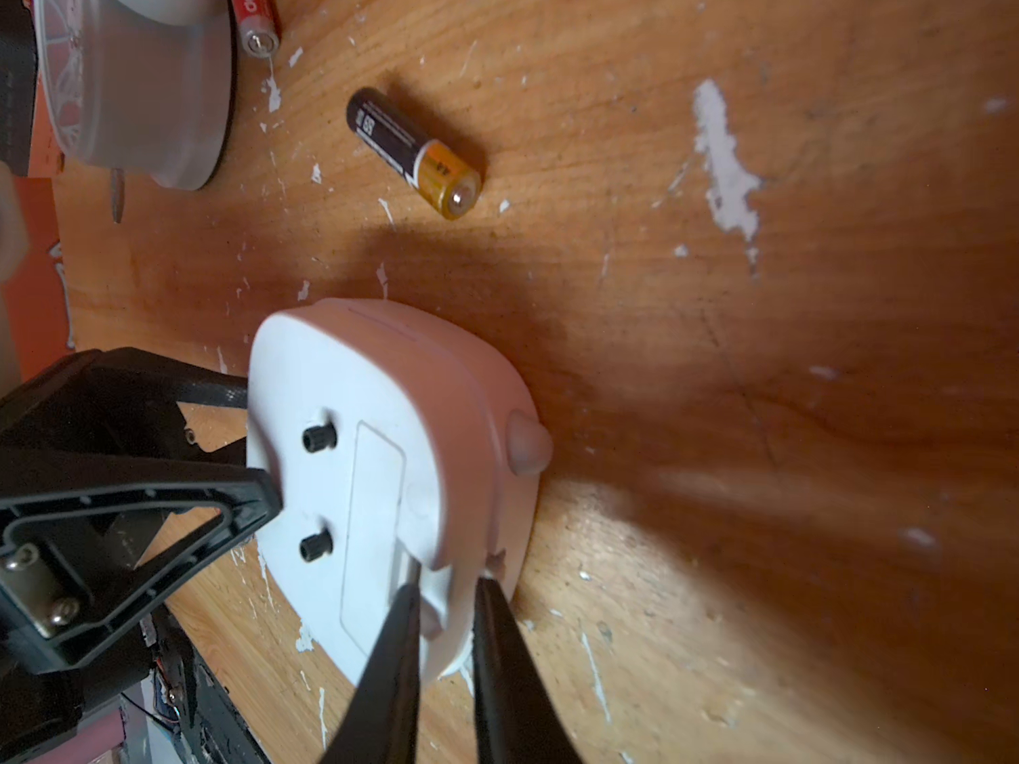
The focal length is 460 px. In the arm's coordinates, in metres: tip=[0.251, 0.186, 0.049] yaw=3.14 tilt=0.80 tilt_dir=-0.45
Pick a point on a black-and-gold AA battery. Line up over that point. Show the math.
Black-and-gold AA battery: pixel (447, 181)
Spot straight below the gripper: (473, 591)
Gap right in the image ≈ -0.023 m
Gap up in the image ≈ 0.087 m
Image right, in the arm's axes = (cos(yaw), sin(yaw)) = (cos(3.14), sin(3.14)) = (-1.000, 0.002)
Image up, in the arm's axes = (-sin(yaw), cos(yaw)) = (-0.002, -1.000)
Move = gap right × image right + gap up × image up = -0.023 × (-1.000, 0.002) + 0.087 × (-0.002, -1.000) = (0.023, -0.087) m
Goal = tip + move = (0.251, 0.186) + (0.023, -0.087) = (0.274, 0.099) m
Distance to move = √(0.023² + (-0.087)²) = 0.090 m
Already lined up (within 0.02 m)? 0.090 ≥ 0.02, so no
